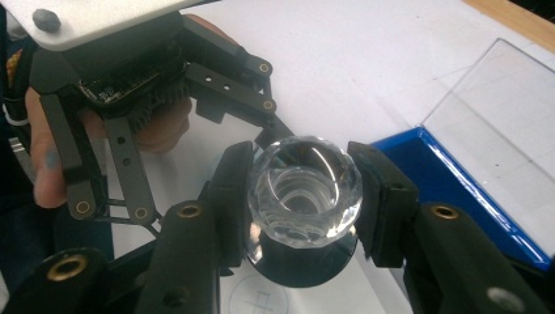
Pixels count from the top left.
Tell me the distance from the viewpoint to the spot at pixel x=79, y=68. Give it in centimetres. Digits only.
11.1
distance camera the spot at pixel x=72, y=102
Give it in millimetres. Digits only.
127
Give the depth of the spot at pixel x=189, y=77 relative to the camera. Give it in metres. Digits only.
0.140
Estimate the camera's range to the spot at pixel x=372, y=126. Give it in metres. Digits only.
0.273
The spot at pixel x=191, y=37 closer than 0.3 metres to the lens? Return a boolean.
true
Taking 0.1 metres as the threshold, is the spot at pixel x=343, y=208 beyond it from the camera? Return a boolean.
false
